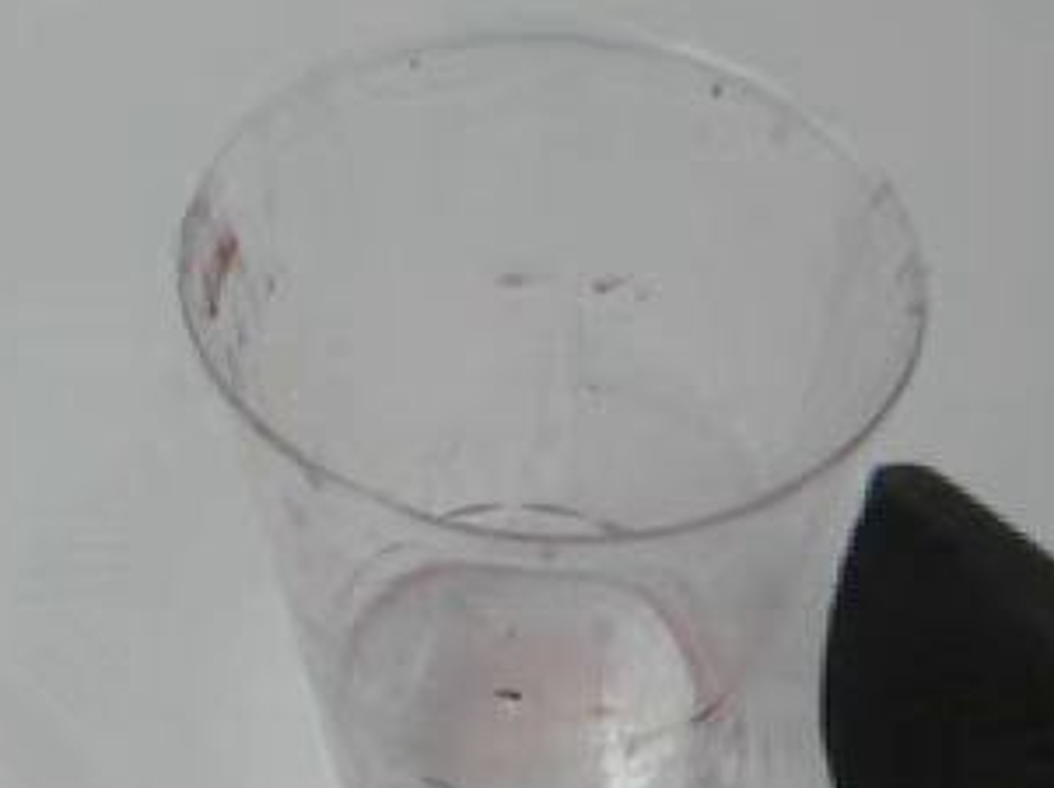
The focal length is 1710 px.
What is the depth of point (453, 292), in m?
0.224
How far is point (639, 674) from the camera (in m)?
0.170
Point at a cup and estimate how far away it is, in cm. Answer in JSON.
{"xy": [555, 436], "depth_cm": 25.6}
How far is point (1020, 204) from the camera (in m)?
0.294
